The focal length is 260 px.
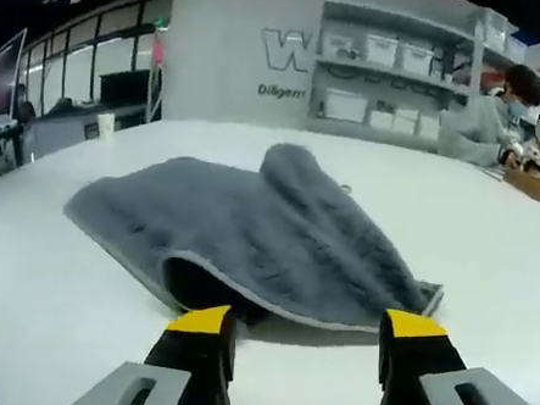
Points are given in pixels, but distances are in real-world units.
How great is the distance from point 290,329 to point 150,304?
0.119 meters

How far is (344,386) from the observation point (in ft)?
0.447

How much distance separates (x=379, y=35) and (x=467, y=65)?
110.5cm

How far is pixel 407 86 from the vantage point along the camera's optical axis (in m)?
2.274

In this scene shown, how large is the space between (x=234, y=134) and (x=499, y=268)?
2.827 ft

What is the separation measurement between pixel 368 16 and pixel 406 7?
0.669 metres

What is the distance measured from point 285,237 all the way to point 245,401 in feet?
0.570

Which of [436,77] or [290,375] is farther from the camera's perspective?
[436,77]

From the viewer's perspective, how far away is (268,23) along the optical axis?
89.54 inches

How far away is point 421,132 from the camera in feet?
7.008

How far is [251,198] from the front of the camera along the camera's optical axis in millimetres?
350

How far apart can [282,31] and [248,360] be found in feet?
9.431

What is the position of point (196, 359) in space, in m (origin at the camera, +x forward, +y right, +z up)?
(0.071, -0.025, -0.051)

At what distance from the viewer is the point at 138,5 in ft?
8.618

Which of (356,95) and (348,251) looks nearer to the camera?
(348,251)

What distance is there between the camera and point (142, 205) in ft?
1.065

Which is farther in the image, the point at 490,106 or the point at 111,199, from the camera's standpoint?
the point at 490,106

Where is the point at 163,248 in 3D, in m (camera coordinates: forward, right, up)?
(0.248, -0.110, -0.047)

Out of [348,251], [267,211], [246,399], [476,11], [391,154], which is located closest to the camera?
[246,399]

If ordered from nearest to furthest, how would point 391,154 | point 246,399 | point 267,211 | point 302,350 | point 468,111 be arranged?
point 246,399 < point 302,350 < point 267,211 < point 391,154 < point 468,111

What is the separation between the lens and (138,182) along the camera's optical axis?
1.315 feet

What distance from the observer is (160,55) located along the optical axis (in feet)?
7.359

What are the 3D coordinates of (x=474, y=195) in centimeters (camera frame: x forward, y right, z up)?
(52.0, 53.1, 1.3)
